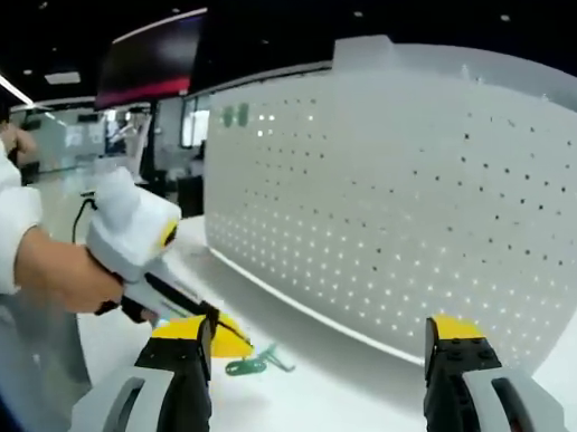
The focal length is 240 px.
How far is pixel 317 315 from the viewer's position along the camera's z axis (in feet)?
1.202

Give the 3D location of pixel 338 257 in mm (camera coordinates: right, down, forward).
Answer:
(68, 58, 320)

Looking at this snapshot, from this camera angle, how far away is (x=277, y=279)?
41.4cm

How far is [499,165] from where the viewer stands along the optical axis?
0.166m

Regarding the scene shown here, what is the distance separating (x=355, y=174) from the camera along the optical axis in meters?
0.283

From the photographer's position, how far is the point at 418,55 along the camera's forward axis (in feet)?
6.445

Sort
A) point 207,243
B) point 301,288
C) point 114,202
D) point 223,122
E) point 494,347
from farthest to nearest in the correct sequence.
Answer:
1. point 207,243
2. point 223,122
3. point 301,288
4. point 494,347
5. point 114,202

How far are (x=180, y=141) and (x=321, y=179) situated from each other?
541.5 centimetres

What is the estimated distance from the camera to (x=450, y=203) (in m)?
0.211

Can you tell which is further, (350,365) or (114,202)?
(350,365)

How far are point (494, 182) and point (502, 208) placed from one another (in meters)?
0.029

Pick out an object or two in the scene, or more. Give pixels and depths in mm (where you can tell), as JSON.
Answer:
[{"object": "pegboard", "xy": [425, 192], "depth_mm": 228}, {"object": "green hook", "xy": [255, 363]}]

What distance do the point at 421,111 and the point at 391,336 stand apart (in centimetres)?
29.8

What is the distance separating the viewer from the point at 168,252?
525 mm

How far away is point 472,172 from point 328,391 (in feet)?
0.988

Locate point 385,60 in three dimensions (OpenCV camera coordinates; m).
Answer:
(1.093, -1.858, 2.199)

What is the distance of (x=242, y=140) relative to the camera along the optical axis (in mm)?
415

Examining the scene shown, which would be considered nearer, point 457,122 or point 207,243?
point 457,122
